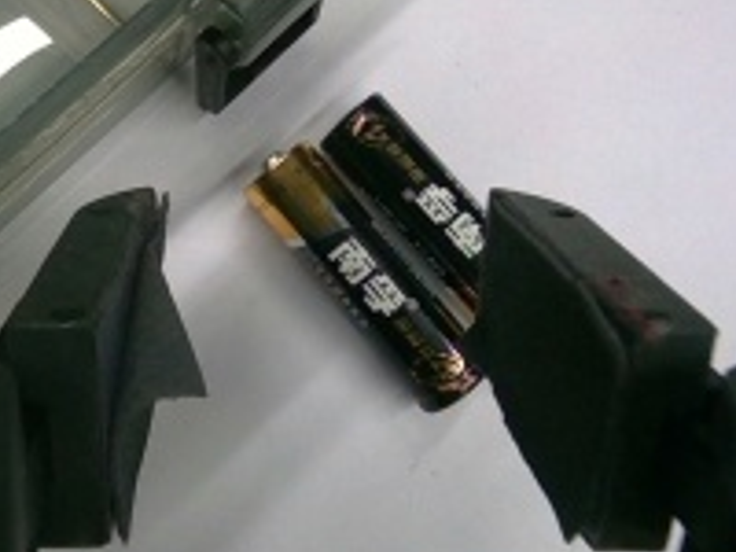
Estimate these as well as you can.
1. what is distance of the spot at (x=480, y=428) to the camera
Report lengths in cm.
~14.7 centimeters
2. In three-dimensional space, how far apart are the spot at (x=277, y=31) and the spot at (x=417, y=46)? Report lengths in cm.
~4.2 centimeters
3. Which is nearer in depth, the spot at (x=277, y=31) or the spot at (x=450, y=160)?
the spot at (x=277, y=31)
